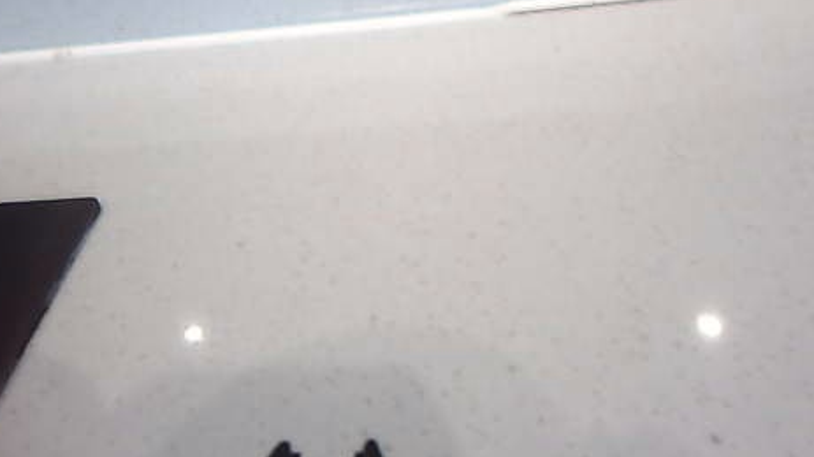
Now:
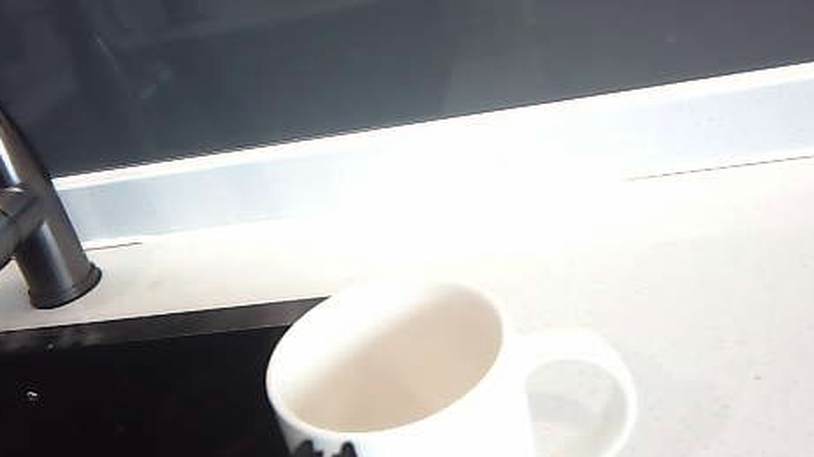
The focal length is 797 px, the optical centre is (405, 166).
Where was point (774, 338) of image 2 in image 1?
[751, 338]
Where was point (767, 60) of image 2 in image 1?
out of view
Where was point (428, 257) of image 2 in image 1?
[167, 136]
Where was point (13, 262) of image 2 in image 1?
out of view
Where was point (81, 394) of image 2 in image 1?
out of view
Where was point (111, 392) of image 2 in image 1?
out of view
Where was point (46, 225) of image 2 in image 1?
out of view
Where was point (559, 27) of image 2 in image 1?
out of view
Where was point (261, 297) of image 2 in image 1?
out of view
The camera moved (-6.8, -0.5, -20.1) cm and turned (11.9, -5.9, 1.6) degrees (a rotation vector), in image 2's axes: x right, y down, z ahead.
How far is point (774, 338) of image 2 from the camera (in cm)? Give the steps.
Same point in image 1: (751, 338)
Lens distortion: small
Without the rotation = (751, 338) rotated by (-11.9, 5.9, -1.6) degrees = (891, 525)
Disparity in y = 525 - 338 = 187 px
Pixels from centre = 525 - 166 = 359 px
Depth = (focal length * move down - pixels from centre * move ahead) / disparity = (797 * (-0.5) - 359 * (-20.1)) / 187 = (-398.5 - (-7215.9)) / 187 = 6817.4 / 187 = 36.5 cm
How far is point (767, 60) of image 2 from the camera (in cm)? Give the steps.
Same point in image 1: out of view, so can't triangulate
Depth by eye ≈ 48.7 cm
